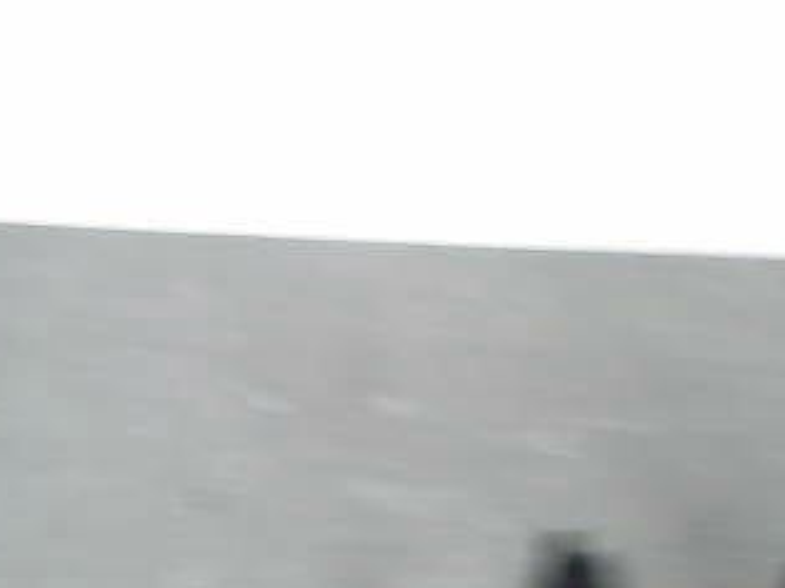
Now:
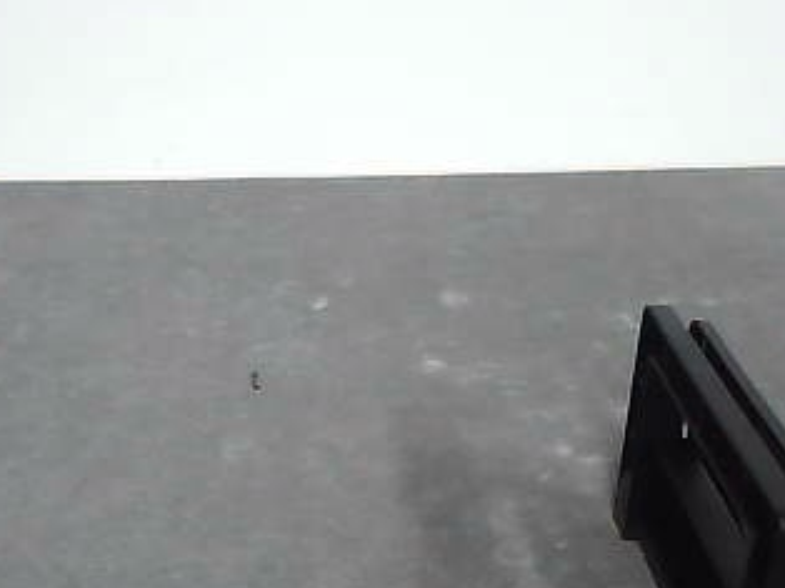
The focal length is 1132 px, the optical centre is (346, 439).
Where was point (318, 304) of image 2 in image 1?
[271, 405]
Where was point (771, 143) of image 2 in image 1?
[708, 236]
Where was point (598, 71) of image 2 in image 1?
[552, 161]
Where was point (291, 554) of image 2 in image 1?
out of view
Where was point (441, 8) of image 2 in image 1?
[407, 94]
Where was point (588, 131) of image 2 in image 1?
[539, 214]
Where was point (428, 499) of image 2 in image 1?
out of view
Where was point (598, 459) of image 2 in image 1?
out of view
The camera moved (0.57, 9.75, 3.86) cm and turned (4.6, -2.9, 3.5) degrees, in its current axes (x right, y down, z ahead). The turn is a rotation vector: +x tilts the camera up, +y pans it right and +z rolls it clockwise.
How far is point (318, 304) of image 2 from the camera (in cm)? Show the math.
In image 1: (271, 405)
Lens distortion: small
Corrected for the turn = (271, 405) rotated by (-4.6, 2.9, -3.5) degrees = (329, 499)
Parallax in y = 499 − 304 = 195 px
Pixels from centre = 499 − 439 = 60 px
Depth = (focal length × move down − pixels from centre × move ahead) / parallax = (1132 × 9.75 − 60 × 3.86) / 195 = (11037 − 231.6) / 195 = 10805.4 / 195 = 55.4 cm
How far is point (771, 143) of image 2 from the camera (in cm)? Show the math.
In image 1: (708, 236)
Lens distortion: small
Corrected for the turn = (708, 236) rotated by (-4.6, 2.9, -3.5) degrees = (757, 302)
Parallax in y = 302 − 143 = 159 px
Pixels from centre = 302 − 439 = -137 px
Depth = (focal length × move down − pixels from centre × move ahead) / parallax = (1132 × 9.75 − (-137) × 3.86) / 159 = (11037 − (-528.82)) / 159 = 11565.82 / 159 = 72.7 cm
